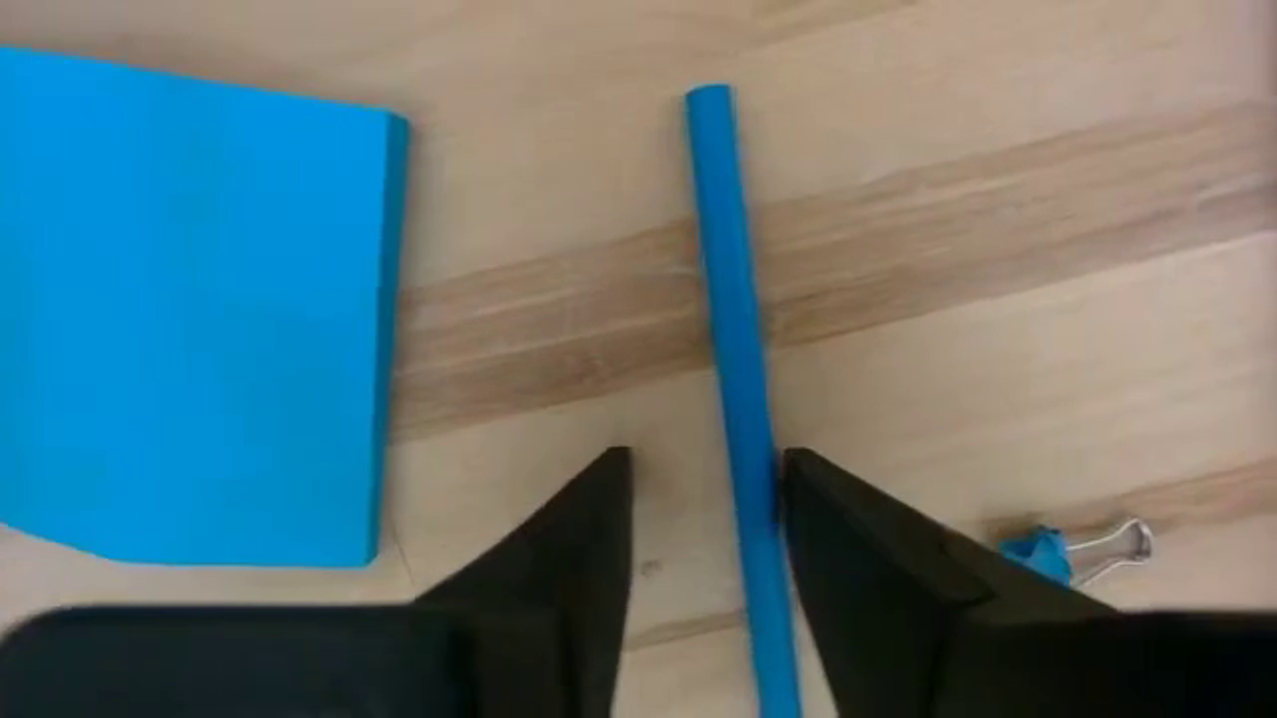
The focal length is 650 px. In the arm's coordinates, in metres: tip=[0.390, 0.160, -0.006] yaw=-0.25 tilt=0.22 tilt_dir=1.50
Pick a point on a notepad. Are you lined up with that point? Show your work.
Notepad: at (190, 300)
Where the gripper would land: (704, 471)
Gap right in the picture ≈ -0.080 m
Gap up in the picture ≈ 0.029 m
Picture right, in the arm's axes = (cos(yaw), sin(yaw)) = (cos(-0.25), sin(-0.25)) = (0.969, -0.247)
Picture up, in the arm's axes = (-sin(yaw), cos(yaw)) = (0.247, 0.969)
Move = gap right * picture right + gap up * picture up = -0.080 * (0.969, -0.247) + 0.029 * (0.247, 0.969) = (-0.070, 0.048) m
Target = tip + move = (0.390, 0.160) + (-0.070, 0.048) = (0.320, 0.208) m
Distance to move = sqrt((-0.070)^2 + 0.048^2) = 0.085 m
Lined up (within 0.02 m)? 0.085 >= 0.02, so no
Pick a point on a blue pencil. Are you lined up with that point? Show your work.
Blue pencil: at (737, 359)
Where the gripper would land: (704, 471)
Gap right in the picture ≈ 0.004 m
Gap up in the picture ≈ 0.020 m
Picture right, in the arm's axes = (cos(yaw), sin(yaw)) = (cos(-0.25), sin(-0.25)) = (0.969, -0.247)
Picture up, in the arm's axes = (-sin(yaw), cos(yaw)) = (0.247, 0.969)
Move = gap right * picture right + gap up * picture up = 0.004 * (0.969, -0.247) + 0.020 * (0.247, 0.969) = (0.009, 0.018) m
Target = tip + move = (0.390, 0.160) + (0.009, 0.018) = (0.399, 0.178) m
Distance to move = sqrt(0.009^2 + 0.018^2) = 0.02012 m
Lined up (within 0.02 m)? 0.02012 >= 0.02, so no
